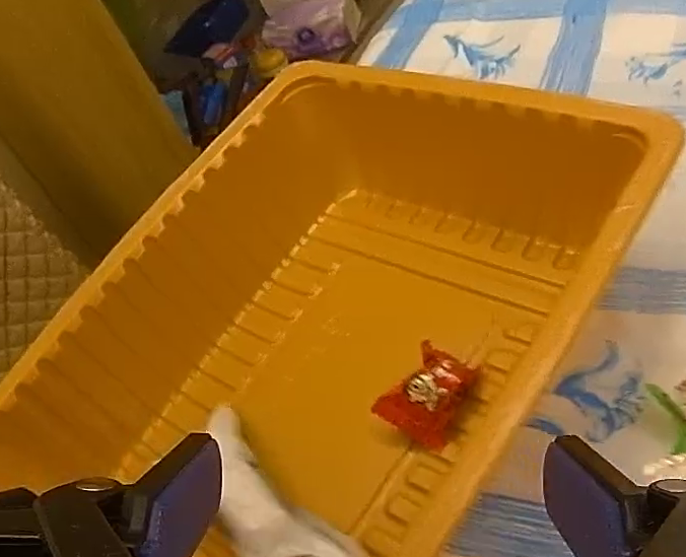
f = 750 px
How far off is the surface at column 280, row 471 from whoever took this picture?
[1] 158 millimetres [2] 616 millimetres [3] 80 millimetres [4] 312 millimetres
4

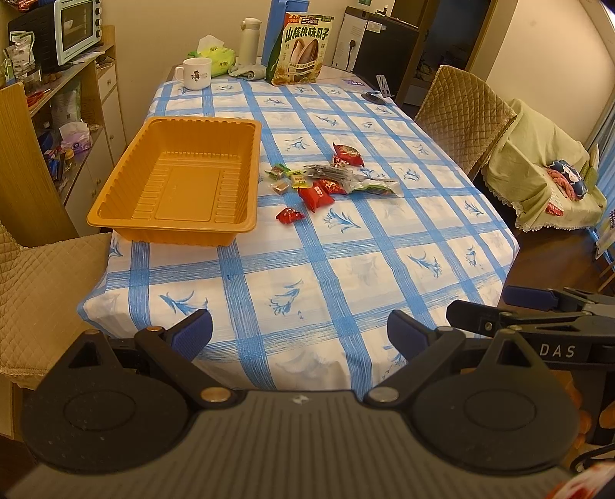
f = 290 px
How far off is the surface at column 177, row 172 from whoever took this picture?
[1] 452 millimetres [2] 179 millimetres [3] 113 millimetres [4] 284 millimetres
1

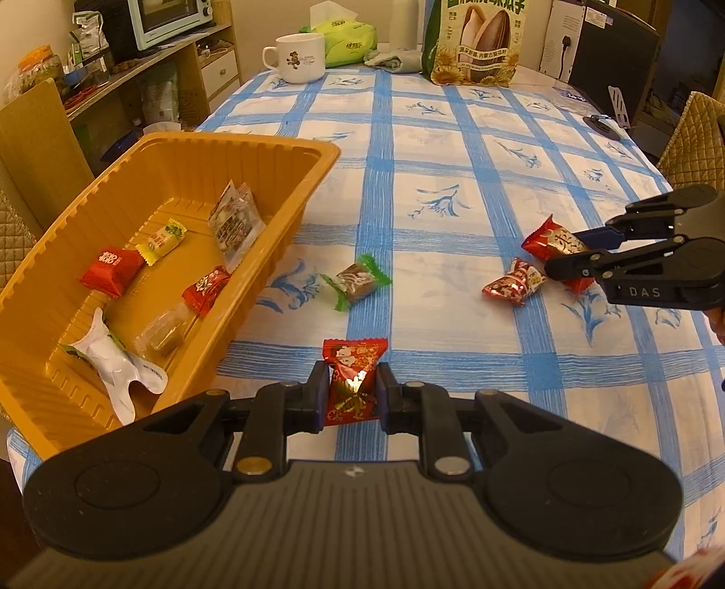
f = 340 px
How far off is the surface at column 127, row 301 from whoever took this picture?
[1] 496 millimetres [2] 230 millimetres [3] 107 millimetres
2

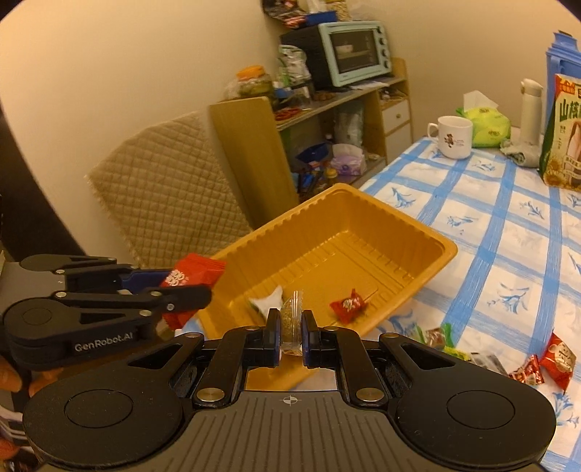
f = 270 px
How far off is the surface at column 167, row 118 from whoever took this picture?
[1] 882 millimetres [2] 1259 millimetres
1

